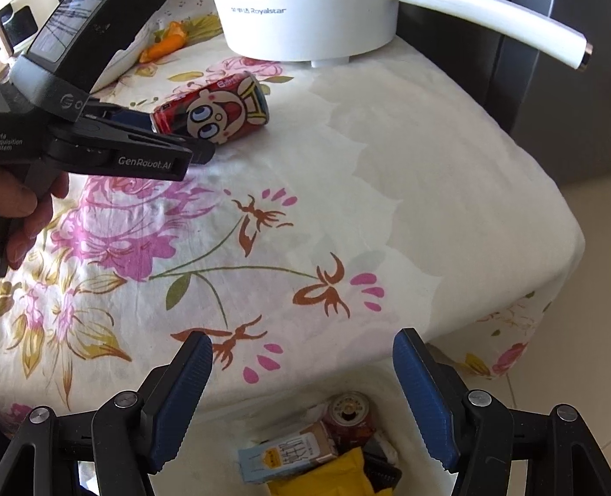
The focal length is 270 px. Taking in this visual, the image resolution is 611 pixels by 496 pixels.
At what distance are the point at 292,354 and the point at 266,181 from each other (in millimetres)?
122

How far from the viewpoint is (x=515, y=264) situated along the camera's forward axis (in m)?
0.17

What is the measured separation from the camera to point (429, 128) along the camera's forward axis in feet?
0.76

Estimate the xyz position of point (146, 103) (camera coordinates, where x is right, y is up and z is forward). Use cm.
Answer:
(-18.6, 16.9, 30.0)

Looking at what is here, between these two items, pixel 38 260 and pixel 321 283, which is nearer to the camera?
pixel 321 283

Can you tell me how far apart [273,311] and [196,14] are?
0.56 metres

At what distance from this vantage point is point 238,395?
150 millimetres

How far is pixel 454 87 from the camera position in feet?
0.87

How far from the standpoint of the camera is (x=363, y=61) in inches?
11.58

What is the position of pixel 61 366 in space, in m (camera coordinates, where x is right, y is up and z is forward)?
(-0.177, -0.087, 0.161)

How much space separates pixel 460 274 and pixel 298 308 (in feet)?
0.32

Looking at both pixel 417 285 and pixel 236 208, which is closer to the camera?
pixel 417 285

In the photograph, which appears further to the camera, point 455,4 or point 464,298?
point 455,4

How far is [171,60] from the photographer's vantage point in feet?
1.14

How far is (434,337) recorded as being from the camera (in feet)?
0.52

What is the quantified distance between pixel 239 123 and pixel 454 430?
23.5cm

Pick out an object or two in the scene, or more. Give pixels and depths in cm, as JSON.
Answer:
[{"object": "bin", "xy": [384, 475], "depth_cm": 30.7}]

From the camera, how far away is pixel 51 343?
17.3 centimetres
